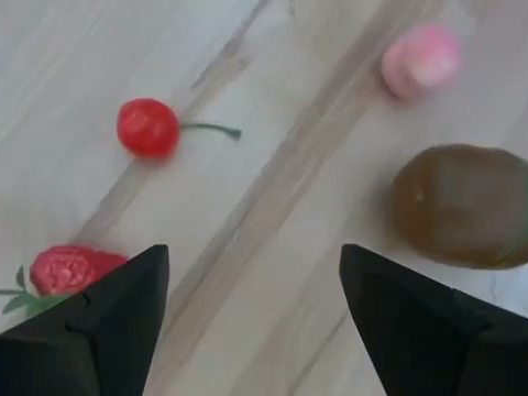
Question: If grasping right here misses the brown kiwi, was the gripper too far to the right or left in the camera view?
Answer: Left

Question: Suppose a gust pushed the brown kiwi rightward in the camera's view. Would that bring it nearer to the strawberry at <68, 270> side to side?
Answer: No

